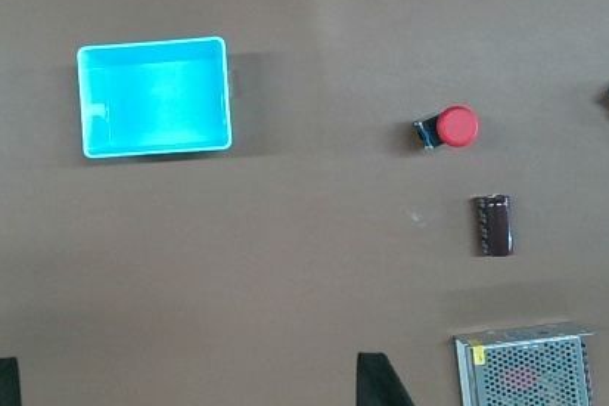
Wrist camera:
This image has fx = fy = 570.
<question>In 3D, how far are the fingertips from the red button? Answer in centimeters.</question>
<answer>approximately 44.3 cm</answer>
